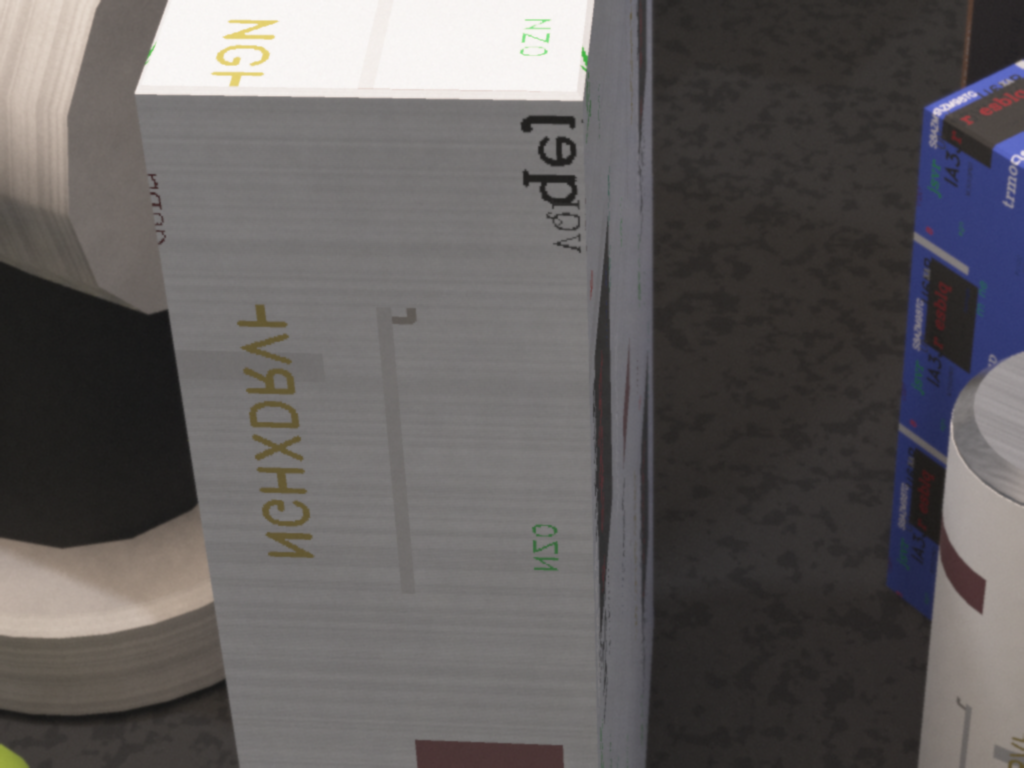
1. From the camera's viewpoint, is the surface at column 445, row 453 closer in than the surface at column 71, row 565?
Yes
2. From the camera's viewpoint, is the surface at column 850, row 721 closer in than the surface at column 617, row 403?
No
3. From the camera's viewpoint, is the surface at column 447, row 62 closer in than the surface at column 1009, row 202?
Yes
4. Please give distance of the surface at column 850, row 721 from the surface at column 415, row 562.
0.283 m
5. Estimate the distance that separates the surface at column 1009, row 202 and the surface at column 445, row 453.
0.240 m
6. what is distance between the surface at column 617, row 403 and the surface at column 71, row 565
0.243 m
7. What's the depth of the surface at column 415, row 562 in this frame?
0.364 m
